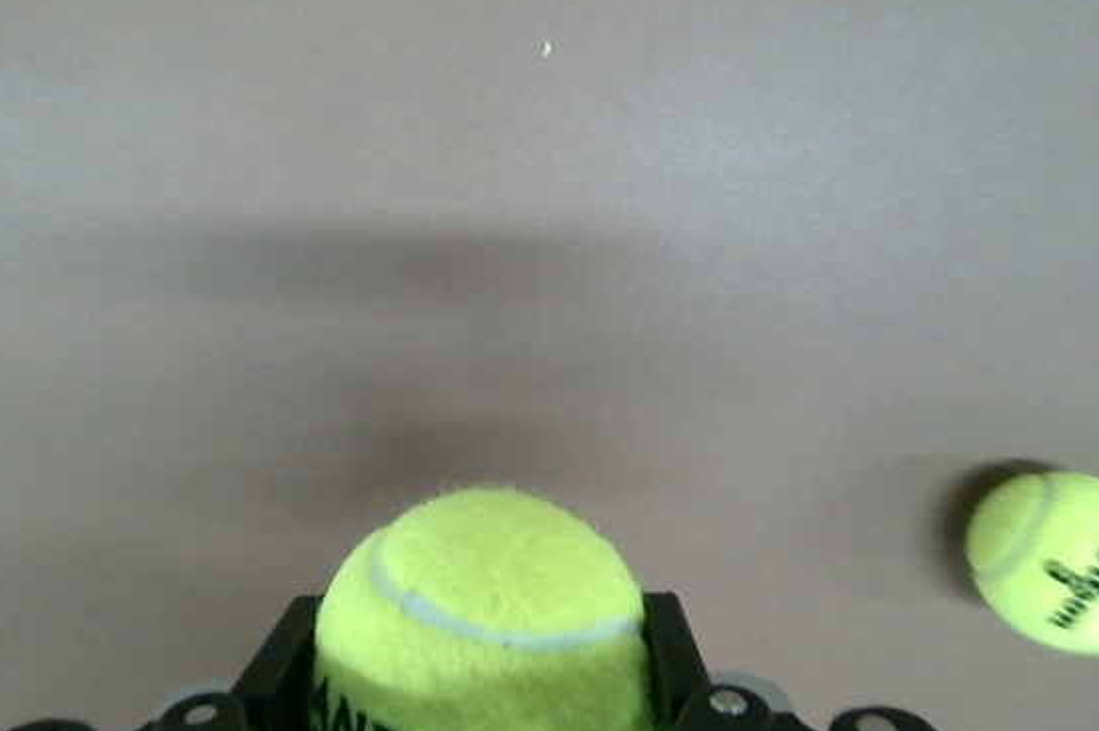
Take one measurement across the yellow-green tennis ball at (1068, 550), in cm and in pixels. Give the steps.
Actual span ≈ 6.5 cm
Endpoints: (1068, 472), (1068, 650)
Apparent span = 650 − 472 = 178 px
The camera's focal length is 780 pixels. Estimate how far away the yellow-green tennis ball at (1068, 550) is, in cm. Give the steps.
Distance from the camera = focal length × actual span / apparent span = 780 × 6.5 / 178 = 28.5 cm
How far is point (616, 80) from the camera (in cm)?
31.3
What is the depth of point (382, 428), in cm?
34.7
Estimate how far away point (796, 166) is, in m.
0.313
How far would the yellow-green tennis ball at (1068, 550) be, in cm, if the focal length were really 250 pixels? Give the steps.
Distance from the camera = focal length × actual span / apparent span = 250 × 6.5 / 178 = 9.1 cm
